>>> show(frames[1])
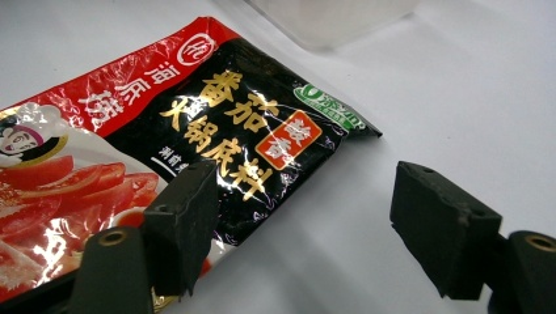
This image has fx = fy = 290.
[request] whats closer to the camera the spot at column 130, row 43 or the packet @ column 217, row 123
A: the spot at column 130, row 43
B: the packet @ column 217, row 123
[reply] B: the packet @ column 217, row 123
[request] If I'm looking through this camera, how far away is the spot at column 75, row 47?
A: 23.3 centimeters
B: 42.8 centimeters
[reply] A: 23.3 centimeters
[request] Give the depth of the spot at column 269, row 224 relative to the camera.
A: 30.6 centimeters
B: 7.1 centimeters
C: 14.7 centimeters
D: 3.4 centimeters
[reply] C: 14.7 centimeters
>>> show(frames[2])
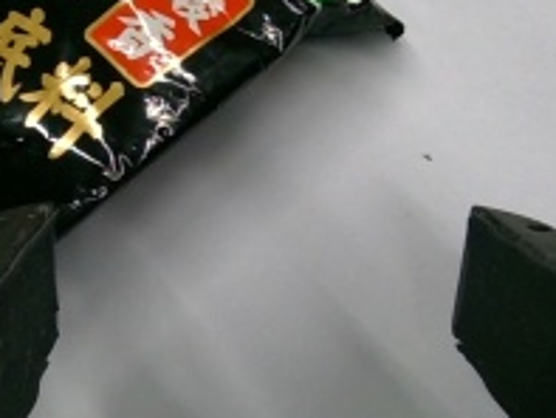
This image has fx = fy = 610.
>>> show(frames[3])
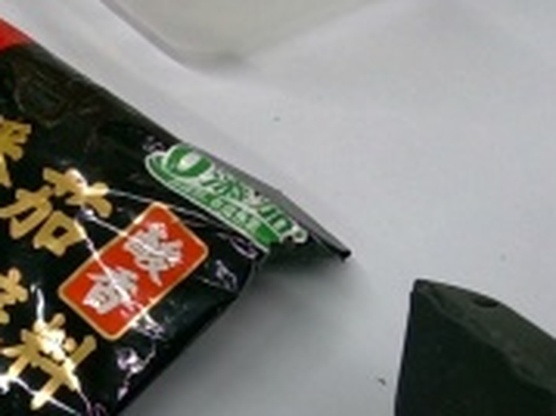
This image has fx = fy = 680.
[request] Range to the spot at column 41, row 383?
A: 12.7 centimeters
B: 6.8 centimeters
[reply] A: 12.7 centimeters
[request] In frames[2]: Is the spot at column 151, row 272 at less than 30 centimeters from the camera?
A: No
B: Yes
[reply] B: Yes
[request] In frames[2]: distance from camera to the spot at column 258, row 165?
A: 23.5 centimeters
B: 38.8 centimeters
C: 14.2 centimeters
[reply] C: 14.2 centimeters
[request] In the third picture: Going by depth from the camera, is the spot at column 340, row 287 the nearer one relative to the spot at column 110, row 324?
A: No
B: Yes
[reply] A: No
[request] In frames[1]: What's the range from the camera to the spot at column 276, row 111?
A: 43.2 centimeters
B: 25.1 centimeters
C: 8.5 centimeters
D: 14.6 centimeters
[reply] D: 14.6 centimeters
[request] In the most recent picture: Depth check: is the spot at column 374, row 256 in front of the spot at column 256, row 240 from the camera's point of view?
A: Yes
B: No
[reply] B: No
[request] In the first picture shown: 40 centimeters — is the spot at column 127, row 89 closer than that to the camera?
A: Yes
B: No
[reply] A: Yes
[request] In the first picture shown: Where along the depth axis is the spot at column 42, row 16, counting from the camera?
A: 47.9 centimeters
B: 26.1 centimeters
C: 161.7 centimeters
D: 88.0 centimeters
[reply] B: 26.1 centimeters
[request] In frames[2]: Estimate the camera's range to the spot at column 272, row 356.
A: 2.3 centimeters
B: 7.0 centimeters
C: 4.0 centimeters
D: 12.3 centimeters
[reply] D: 12.3 centimeters
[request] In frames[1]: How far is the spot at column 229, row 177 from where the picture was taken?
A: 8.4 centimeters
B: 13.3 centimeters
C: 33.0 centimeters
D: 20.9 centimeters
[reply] B: 13.3 centimeters
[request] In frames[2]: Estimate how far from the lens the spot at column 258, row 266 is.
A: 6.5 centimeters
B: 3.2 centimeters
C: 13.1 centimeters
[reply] C: 13.1 centimeters
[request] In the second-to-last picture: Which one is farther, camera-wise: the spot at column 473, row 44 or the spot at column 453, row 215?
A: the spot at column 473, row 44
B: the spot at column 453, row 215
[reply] A: the spot at column 473, row 44
